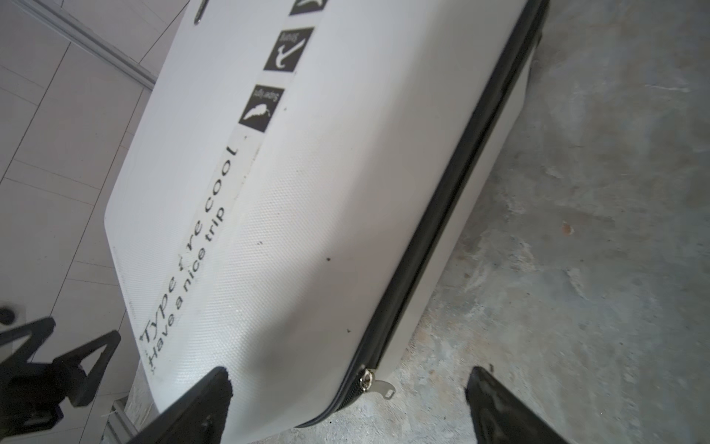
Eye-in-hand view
<question>how far left right up down to get on the luggage seen at 329,117
a: 0 centimetres left; 8 centimetres up b: 0 centimetres left; 8 centimetres down</question>
<answer>a</answer>
<question>Ignoring left-right and up-down, how far ahead of the fingers along the gripper's pointing direction is the luggage seen at 329,117? No need to be exact.</question>
<answer>5 centimetres.</answer>
